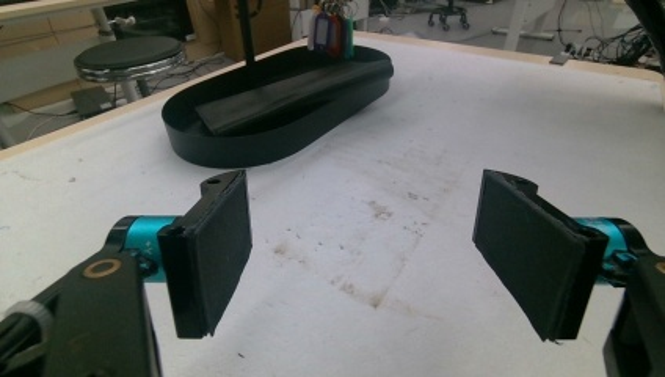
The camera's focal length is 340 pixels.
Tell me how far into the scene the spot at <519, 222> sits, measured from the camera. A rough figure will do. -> 0.09m
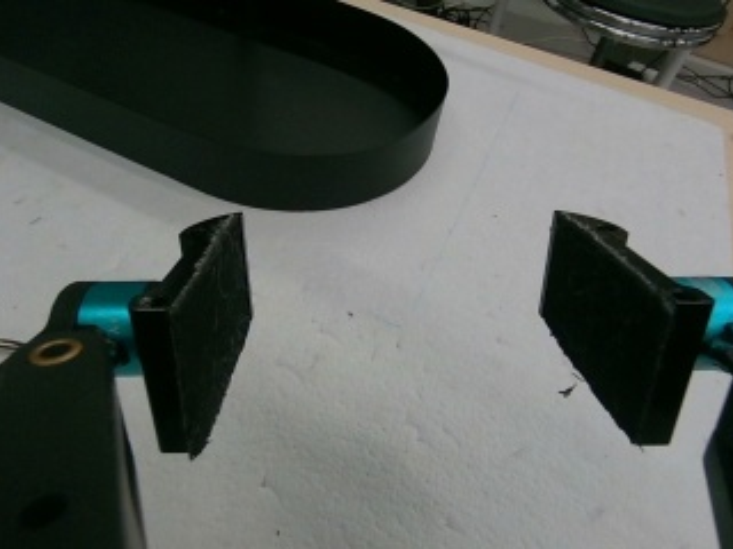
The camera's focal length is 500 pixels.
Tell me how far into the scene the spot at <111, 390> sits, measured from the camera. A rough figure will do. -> 0.06m
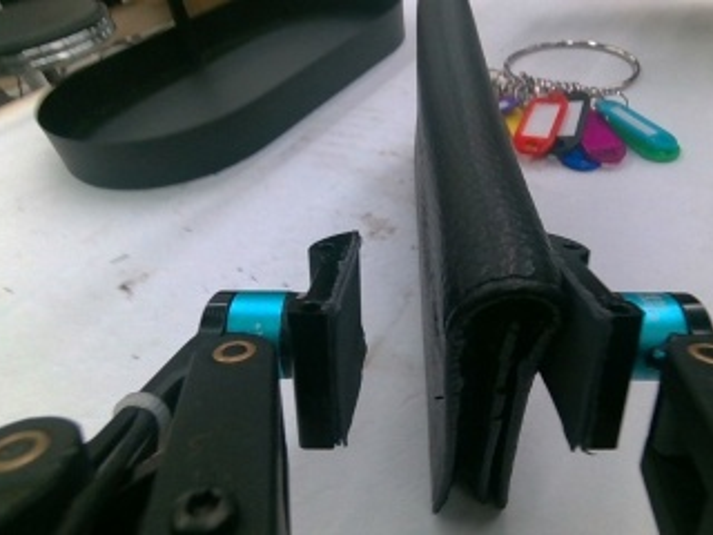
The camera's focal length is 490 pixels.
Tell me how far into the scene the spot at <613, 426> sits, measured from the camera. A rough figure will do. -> 0.07m
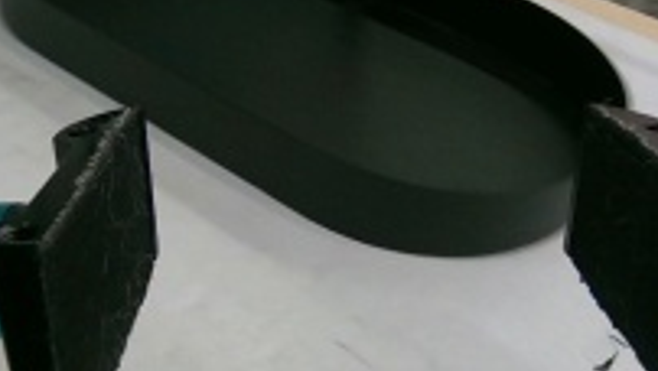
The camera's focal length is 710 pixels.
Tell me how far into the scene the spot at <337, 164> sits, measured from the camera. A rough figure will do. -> 0.22m
